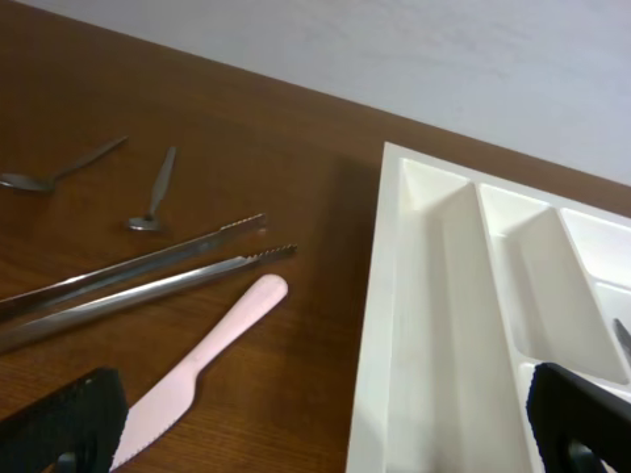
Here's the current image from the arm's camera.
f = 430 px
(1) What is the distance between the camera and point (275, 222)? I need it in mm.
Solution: 364 mm
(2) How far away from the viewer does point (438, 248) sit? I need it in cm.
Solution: 38.8 cm
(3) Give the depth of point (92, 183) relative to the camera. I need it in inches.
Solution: 13.7 in
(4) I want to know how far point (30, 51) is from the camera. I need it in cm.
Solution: 48.6 cm
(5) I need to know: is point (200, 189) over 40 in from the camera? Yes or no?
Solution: no
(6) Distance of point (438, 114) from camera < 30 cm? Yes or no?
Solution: no
